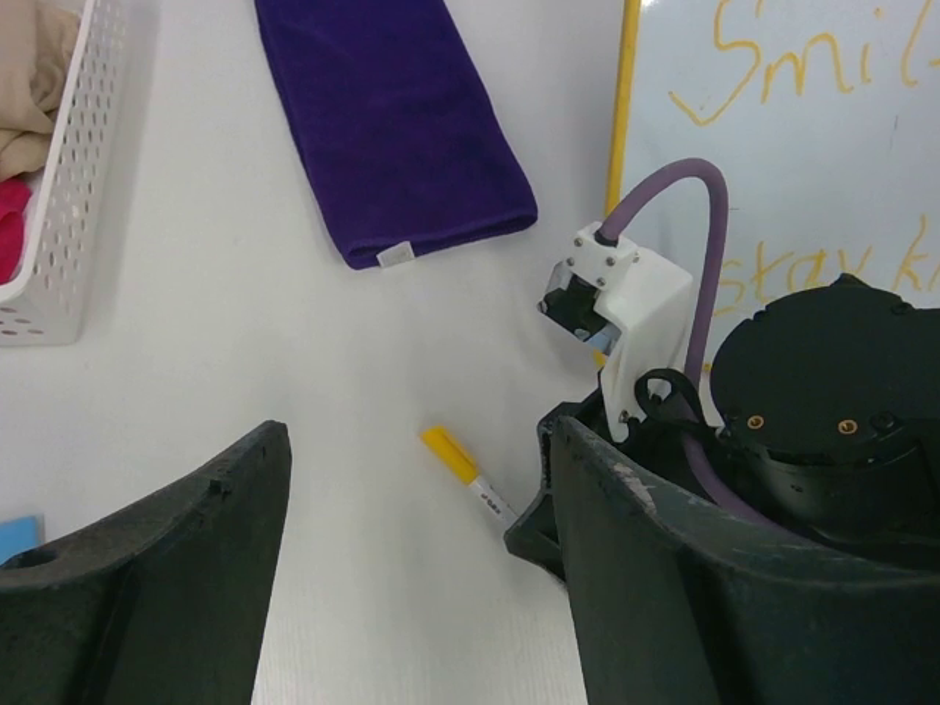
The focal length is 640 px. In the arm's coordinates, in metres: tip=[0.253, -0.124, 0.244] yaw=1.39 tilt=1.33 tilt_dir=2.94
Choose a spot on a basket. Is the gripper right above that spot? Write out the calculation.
Basket: pixel (25, 312)
Spot straight below the gripper: (388, 564)
Gap right in the image ≈ -0.201 m
Gap up in the image ≈ 0.122 m
Image right, in the arm's axes = (cos(yaw), sin(yaw)) = (cos(1.39), sin(1.39)) = (0.180, 0.984)
Image up, in the arm's axes = (-sin(yaw), cos(yaw)) = (-0.984, 0.180)
Move = gap right · image right + gap up · image up = -0.201 · (0.180, 0.984) + 0.122 · (-0.984, 0.180) = (-0.156, -0.176) m
New position = tip + move = (0.253, -0.124) + (-0.156, -0.176) = (0.097, -0.300) m
Length of the move = √((-0.156)² + (-0.176)²) = 0.235 m
Lined up (within 0.02 m)? 0.235 ≥ 0.02, so no
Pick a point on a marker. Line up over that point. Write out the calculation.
Marker: pixel (441, 441)
Spot straight below the gripper: (388, 564)
Gap right in the image ≈ 0.030 m
Gap up in the image ≈ 0.070 m
Image right, in the arm's axes = (cos(yaw), sin(yaw)) = (cos(1.39), sin(1.39)) = (0.180, 0.984)
Image up, in the arm's axes = (-sin(yaw), cos(yaw)) = (-0.984, 0.180)
Move = gap right · image right + gap up · image up = 0.030 · (0.180, 0.984) + 0.070 · (-0.984, 0.180) = (-0.063, 0.042) m
New position = tip + move = (0.253, -0.124) + (-0.063, 0.042) = (0.190, -0.082) m
Length of the move = √((-0.063)² + 0.042²) = 0.076 m
Lined up already (within 0.02 m)? 0.076 ≥ 0.02, so no
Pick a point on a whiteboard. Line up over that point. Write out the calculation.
Whiteboard: pixel (855, 103)
Spot straight below the gripper: (388, 564)
Gap right in the image ≈ 0.231 m
Gap up in the image ≈ 0.208 m
Image right, in the arm's axes = (cos(yaw), sin(yaw)) = (cos(1.39), sin(1.39)) = (0.180, 0.984)
Image up, in the arm's axes = (-sin(yaw), cos(yaw)) = (-0.984, 0.180)
Move = gap right · image right + gap up · image up = 0.231 · (0.180, 0.984) + 0.208 · (-0.984, 0.180) = (-0.163, 0.265) m
New position = tip + move = (0.253, -0.124) + (-0.163, 0.265) = (0.090, 0.141) m
Length of the move = √((-0.163)² + 0.265²) = 0.311 m
Lined up already (within 0.02 m)? 0.311 ≥ 0.02, so no
